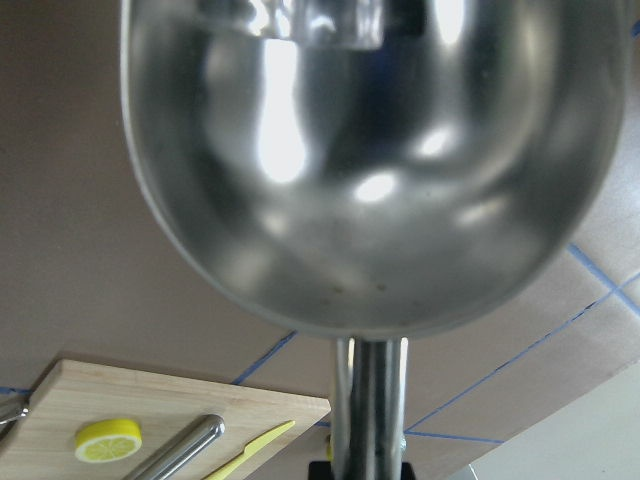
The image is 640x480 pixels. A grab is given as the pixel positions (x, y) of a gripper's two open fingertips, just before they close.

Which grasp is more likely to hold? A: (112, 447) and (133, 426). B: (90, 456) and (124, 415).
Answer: B

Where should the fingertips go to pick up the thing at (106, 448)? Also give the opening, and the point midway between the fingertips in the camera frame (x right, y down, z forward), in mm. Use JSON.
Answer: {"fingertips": [[62, 444], [152, 430]], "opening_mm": 81, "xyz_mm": [-209, 196, 456]}

